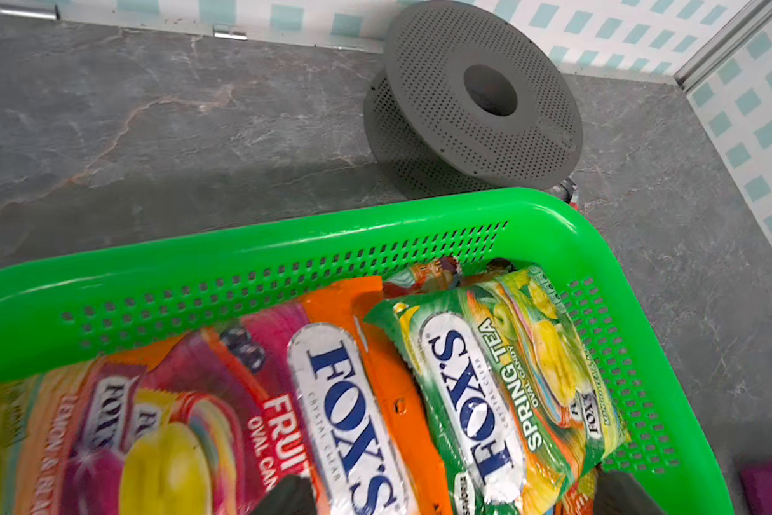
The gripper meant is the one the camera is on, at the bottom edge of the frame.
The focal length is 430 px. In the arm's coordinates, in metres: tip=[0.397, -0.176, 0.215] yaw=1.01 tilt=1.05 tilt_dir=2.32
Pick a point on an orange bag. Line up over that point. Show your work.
Orange bag: at (405, 418)
Spot straight below the gripper: (342, 512)
Error right in the picture ≈ 0.027 m
Error up in the picture ≈ 0.039 m
Picture right, in the arm's axes = (cos(yaw), sin(yaw)) = (cos(1.01), sin(1.01)) = (0.532, 0.847)
Picture up, in the arm's axes = (-sin(yaw), cos(yaw)) = (-0.847, 0.532)
Move = error right × picture right + error up × picture up = 0.027 × (0.532, 0.847) + 0.039 × (-0.847, 0.532) = (-0.019, 0.044) m
Goal = tip + move = (0.397, -0.176) + (-0.019, 0.044) = (0.378, -0.132) m
Distance to move = √((-0.019)² + 0.044²) = 0.048 m
Lined up before moving (within 0.02 m)? 0.048 ≥ 0.02, so no
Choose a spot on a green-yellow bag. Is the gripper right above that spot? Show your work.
Green-yellow bag: at (506, 392)
Spot straight below the gripper: (342, 512)
Error right in the picture ≈ 0.084 m
Error up in the picture ≈ 0.055 m
Picture right, in the arm's axes = (cos(yaw), sin(yaw)) = (cos(1.01), sin(1.01)) = (0.532, 0.847)
Picture up, in the arm's axes = (-sin(yaw), cos(yaw)) = (-0.847, 0.532)
Move = error right × picture right + error up × picture up = 0.084 × (0.532, 0.847) + 0.055 × (-0.847, 0.532) = (-0.002, 0.100) m
Goal = tip + move = (0.397, -0.176) + (-0.002, 0.100) = (0.395, -0.076) m
Distance to move = √((-0.002)² + 0.100²) = 0.100 m
Lined up (within 0.02 m)? 0.100 ≥ 0.02, so no
